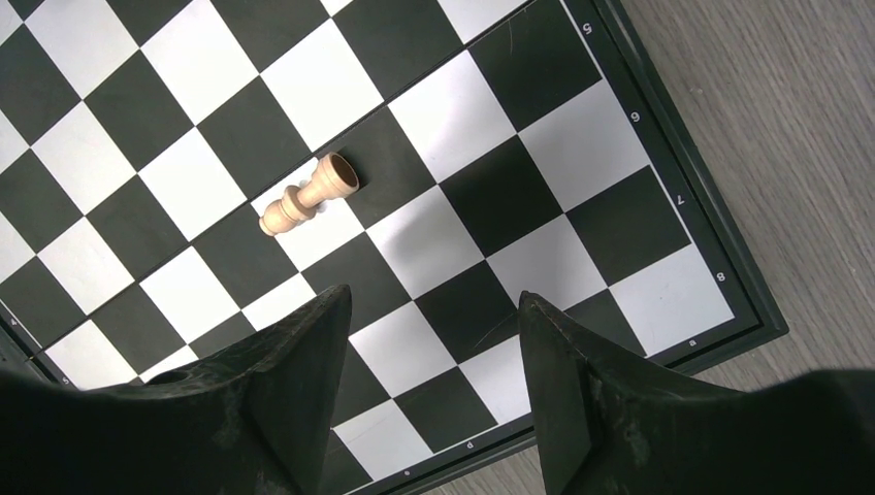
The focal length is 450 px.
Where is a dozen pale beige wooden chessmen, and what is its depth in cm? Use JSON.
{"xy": [332, 185], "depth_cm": 16.5}
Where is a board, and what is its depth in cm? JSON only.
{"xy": [487, 103], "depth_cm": 16.5}
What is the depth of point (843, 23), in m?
0.163
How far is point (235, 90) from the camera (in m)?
0.175
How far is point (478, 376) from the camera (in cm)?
19.6
